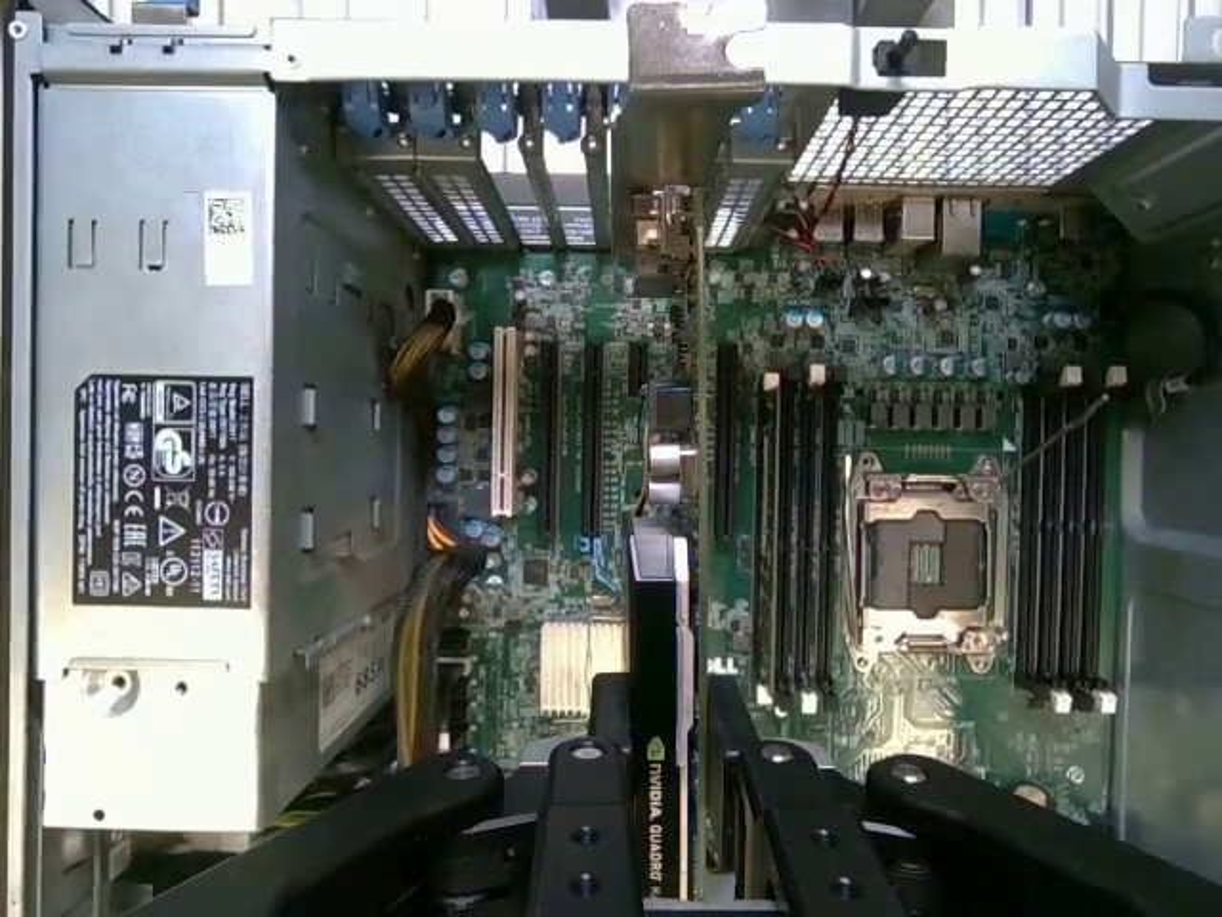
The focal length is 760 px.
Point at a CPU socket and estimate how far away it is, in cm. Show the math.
Position in the image: (927, 558)
Opposite edges: (925, 651), (928, 473)
Size in pixels = √((928 − 925)² + (651 − 473)²) = 178 px
True size ≈ 8.3 cm
Distance = focal length × true size / size in pixels = 760 × 8.3 / 178 = 35.4 cm
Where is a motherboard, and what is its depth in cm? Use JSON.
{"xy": [913, 430], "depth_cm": 34.9}
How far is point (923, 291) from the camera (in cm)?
34.6
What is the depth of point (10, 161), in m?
0.205
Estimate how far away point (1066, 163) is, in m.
0.289
